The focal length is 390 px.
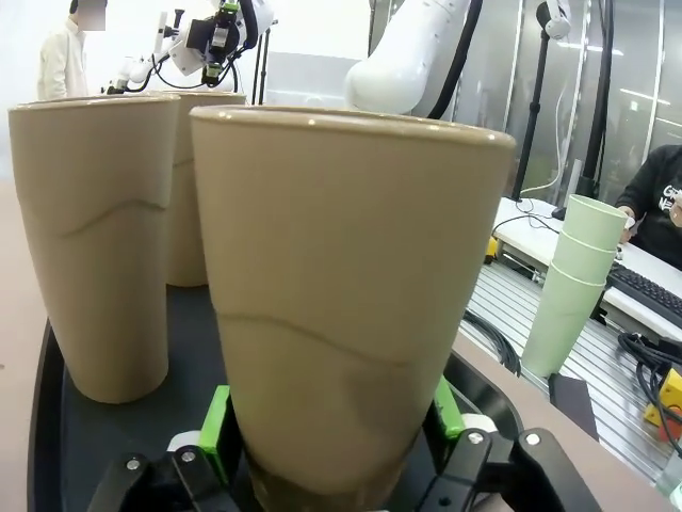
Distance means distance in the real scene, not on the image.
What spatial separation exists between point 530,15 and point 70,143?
314.6 centimetres

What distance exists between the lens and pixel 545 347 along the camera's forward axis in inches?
18.33

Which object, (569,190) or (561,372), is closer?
(561,372)

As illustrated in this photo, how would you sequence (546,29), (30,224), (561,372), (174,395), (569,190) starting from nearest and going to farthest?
(30,224) < (174,395) < (561,372) < (546,29) < (569,190)

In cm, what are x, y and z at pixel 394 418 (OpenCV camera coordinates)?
(1.5, 3.9, 9.0)

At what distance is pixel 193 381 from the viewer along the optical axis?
0.672ft

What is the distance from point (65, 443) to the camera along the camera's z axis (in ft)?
0.464

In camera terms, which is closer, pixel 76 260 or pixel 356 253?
pixel 356 253

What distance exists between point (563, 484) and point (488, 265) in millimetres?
822

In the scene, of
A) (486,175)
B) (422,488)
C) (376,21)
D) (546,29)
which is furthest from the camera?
(376,21)

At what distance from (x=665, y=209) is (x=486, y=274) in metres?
0.788

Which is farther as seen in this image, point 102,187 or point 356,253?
point 102,187

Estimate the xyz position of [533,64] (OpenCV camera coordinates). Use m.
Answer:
(1.456, -1.458, 2.322)

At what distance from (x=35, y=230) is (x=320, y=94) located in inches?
89.79

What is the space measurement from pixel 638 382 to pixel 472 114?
2913 mm

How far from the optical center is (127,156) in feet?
0.422

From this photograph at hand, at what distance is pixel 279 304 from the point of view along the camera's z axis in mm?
72

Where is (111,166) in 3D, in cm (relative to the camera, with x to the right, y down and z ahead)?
(-8.4, -3.6, 12.5)

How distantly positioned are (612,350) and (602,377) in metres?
0.110

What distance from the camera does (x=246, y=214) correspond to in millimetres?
66

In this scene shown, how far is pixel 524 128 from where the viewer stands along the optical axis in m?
2.519

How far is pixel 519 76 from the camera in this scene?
8.044ft

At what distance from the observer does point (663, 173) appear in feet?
3.049
